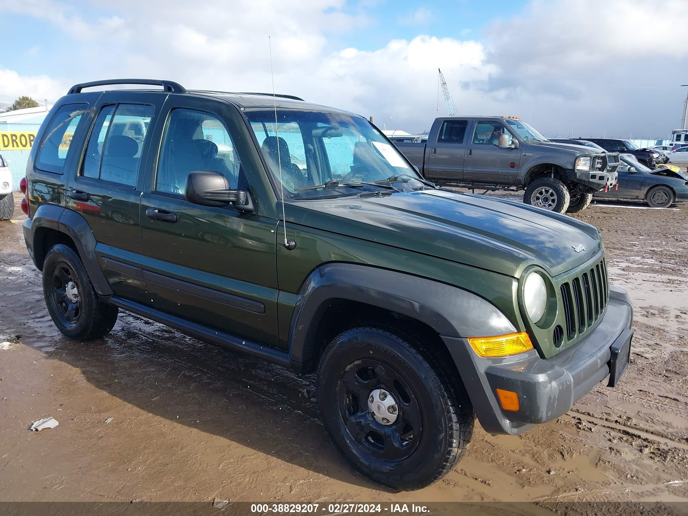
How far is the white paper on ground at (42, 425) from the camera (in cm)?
345.1
